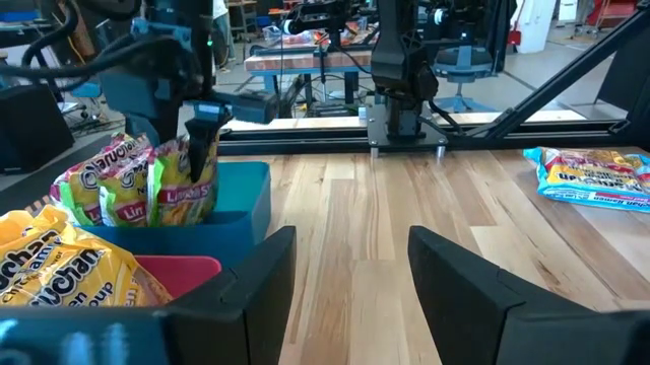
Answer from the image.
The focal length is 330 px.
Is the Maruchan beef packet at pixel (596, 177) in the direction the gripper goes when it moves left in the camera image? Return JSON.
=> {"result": "no"}
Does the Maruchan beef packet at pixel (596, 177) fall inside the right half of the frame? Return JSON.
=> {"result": "yes"}
